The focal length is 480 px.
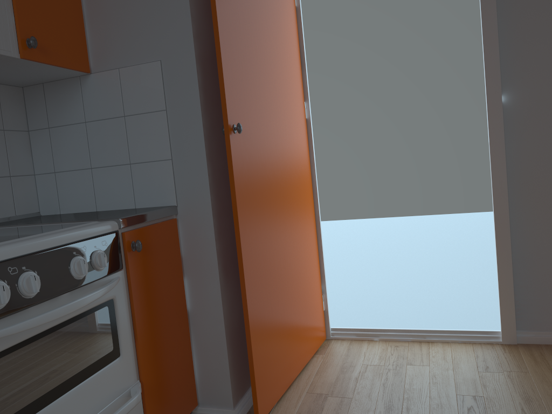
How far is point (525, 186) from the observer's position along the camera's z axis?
226 centimetres

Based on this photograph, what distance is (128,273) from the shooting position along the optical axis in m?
1.53

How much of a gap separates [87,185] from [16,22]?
66 cm

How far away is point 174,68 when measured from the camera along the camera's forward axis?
5.84ft

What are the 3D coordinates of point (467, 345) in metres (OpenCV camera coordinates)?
(1.01, 0.71, 2.36)

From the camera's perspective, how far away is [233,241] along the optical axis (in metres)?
1.96

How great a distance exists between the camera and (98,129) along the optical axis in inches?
75.3

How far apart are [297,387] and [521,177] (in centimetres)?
143

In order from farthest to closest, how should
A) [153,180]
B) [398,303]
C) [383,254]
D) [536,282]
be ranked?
[383,254] > [398,303] > [536,282] > [153,180]

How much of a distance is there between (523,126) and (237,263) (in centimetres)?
148

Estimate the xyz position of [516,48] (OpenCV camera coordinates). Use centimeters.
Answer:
(118, -71, 221)

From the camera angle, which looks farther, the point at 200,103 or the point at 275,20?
the point at 275,20

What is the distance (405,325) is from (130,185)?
4677 millimetres

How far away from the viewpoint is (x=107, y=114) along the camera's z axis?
6.21 ft

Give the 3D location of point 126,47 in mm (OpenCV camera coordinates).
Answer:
(-521, -592, 1838)

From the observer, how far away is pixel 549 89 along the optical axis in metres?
2.18

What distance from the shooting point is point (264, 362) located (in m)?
1.87

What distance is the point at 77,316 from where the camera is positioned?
1.30m

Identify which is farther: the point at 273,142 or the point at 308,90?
the point at 308,90

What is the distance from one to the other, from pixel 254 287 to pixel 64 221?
0.72 metres

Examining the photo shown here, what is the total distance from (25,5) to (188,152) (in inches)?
28.5

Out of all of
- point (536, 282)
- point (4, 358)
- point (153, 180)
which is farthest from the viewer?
point (536, 282)

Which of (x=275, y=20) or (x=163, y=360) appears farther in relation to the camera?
(x=275, y=20)
